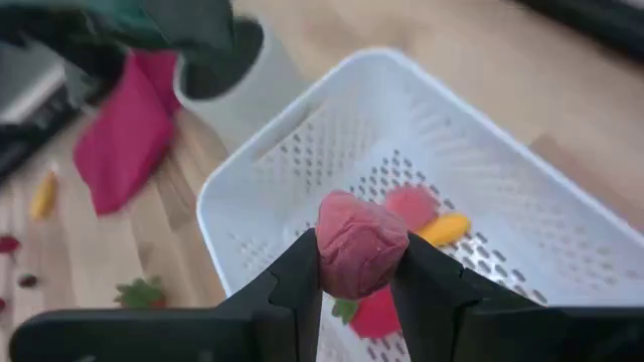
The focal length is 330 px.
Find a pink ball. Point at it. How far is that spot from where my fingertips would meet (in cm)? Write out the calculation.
Where the fingertips would meet: at (354, 238), depth: about 10.9 cm
Pink ball: at (361, 244), depth: about 8.5 cm
Forward = object depth - fingertip depth = 8.5 - 10.9 = -2.4 cm
Right of the fingertips: about -0.1 cm
Down from the fingertips: about -0.2 cm
Straight-line distance = sqrt(forward^2 + right^2 + down^2) = sqrt((-2.4)^2 + (-0.1)^2 + (-0.2)^2) = 2.4 cm
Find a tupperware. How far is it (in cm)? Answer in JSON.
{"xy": [302, 151], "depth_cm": 22.2}
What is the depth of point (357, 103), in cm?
21.7
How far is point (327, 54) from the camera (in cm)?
32.4
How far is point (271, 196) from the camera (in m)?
0.234
